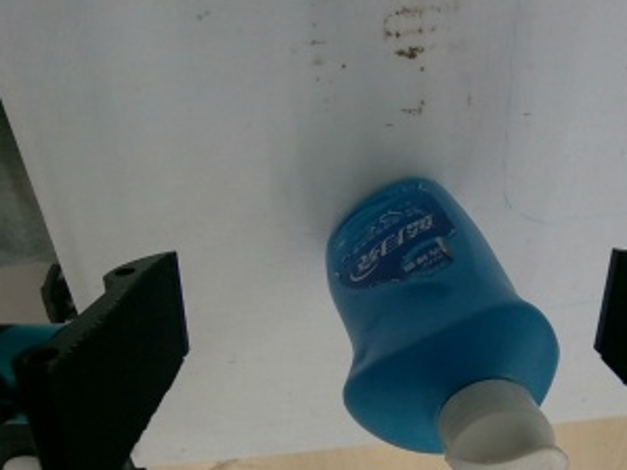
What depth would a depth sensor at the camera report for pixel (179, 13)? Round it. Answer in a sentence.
Measured from the camera, pixel (179, 13) is 10 inches away.
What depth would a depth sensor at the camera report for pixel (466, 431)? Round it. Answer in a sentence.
Measured from the camera, pixel (466, 431) is 5 inches away.
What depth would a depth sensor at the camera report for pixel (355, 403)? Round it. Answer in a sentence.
Measured from the camera, pixel (355, 403) is 7 inches away.
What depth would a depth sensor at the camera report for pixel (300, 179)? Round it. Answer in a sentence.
Measured from the camera, pixel (300, 179) is 12 inches away.
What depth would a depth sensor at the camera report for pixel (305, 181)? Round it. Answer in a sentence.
Measured from the camera, pixel (305, 181) is 12 inches away.
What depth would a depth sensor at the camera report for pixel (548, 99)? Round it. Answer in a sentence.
Measured from the camera, pixel (548, 99) is 11 inches away.
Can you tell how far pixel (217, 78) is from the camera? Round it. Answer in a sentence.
The distance between the lens and pixel (217, 78) is 11 inches.
